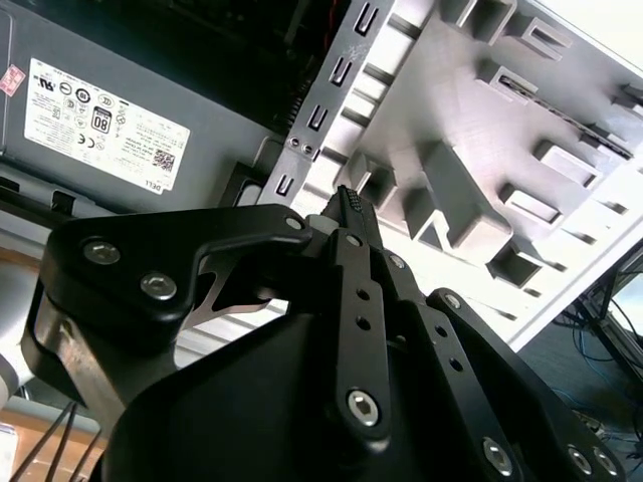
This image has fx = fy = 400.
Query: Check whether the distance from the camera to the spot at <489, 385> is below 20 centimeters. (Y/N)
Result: Y
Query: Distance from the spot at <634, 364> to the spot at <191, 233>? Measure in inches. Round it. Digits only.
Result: 57
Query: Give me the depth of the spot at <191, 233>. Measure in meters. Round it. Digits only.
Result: 0.09
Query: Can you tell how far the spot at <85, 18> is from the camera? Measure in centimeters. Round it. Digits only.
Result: 20
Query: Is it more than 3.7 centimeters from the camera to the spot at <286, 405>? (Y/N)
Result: Y
